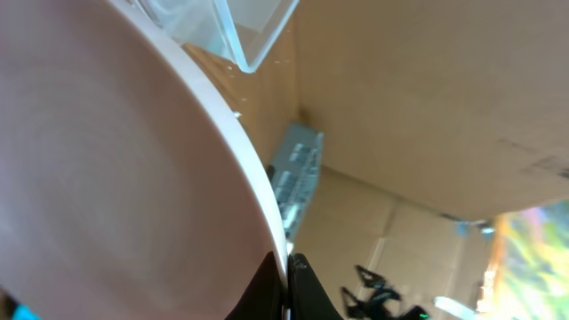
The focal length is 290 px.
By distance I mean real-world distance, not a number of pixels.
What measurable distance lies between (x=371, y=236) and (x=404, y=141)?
1.671ft

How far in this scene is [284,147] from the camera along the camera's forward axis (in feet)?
2.874

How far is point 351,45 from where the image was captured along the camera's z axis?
2.036 feet

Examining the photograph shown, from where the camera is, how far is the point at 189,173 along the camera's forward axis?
99mm

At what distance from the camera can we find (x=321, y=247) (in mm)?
1217

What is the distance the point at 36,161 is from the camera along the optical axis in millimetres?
117

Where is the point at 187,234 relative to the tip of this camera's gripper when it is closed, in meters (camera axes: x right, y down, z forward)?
(-0.037, -0.005, 0.017)

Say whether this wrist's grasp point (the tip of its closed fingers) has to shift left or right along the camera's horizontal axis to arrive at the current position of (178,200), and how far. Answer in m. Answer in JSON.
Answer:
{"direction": "left", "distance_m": 0.039}

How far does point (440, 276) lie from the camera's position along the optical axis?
1120mm

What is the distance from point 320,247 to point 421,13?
95.9 cm

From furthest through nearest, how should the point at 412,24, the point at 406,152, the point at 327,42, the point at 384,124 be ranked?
the point at 406,152 → the point at 384,124 → the point at 327,42 → the point at 412,24

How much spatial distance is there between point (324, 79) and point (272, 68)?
0.679ft

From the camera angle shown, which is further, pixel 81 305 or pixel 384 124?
pixel 384 124

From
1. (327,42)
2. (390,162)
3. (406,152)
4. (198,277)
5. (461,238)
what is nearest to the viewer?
(198,277)

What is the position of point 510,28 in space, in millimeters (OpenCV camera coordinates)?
(348, -206, 442)

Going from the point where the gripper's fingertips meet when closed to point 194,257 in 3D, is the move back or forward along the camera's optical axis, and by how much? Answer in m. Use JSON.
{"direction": "forward", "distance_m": 0.020}

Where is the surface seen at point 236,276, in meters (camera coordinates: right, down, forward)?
(-0.019, 0.044, 0.110)

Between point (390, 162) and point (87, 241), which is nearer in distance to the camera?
point (87, 241)

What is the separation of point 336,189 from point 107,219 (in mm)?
1208

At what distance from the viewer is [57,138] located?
0.111 metres

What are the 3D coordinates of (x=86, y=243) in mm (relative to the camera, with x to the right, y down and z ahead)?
(-91, 38, 131)

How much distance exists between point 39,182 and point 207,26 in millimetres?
180

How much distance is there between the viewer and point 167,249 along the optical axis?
0.393 ft

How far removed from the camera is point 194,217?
0.352 ft

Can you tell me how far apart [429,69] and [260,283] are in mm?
630

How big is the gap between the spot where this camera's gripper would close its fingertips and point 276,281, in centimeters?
2.5
